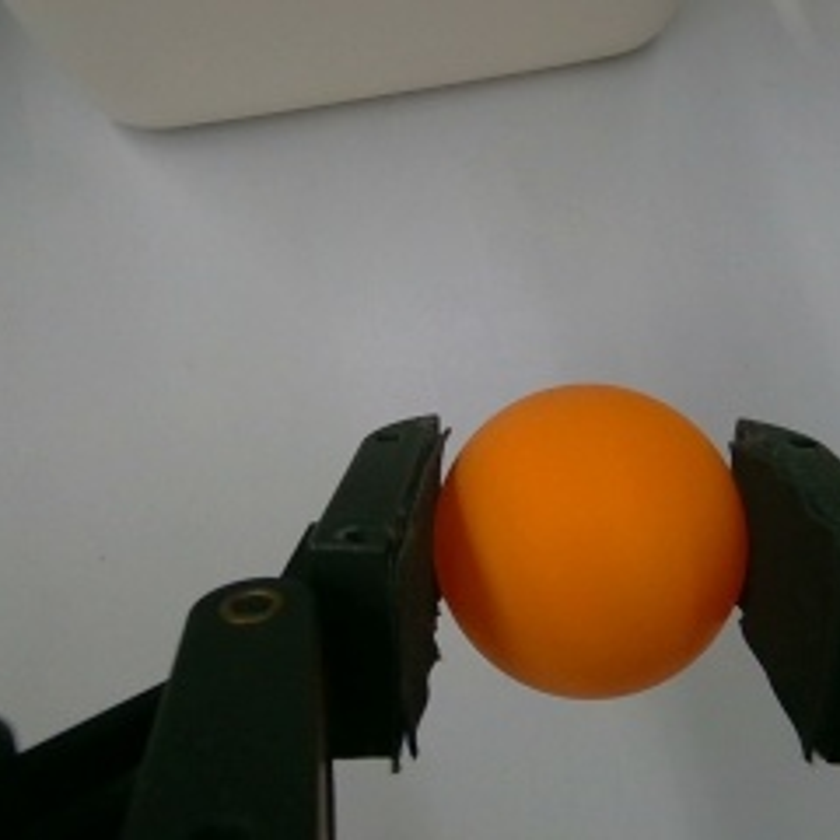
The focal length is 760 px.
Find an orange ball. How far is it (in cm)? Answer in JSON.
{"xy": [589, 533], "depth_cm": 8.4}
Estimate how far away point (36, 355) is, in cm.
27.0
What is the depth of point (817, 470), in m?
0.09
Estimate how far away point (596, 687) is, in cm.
8.7
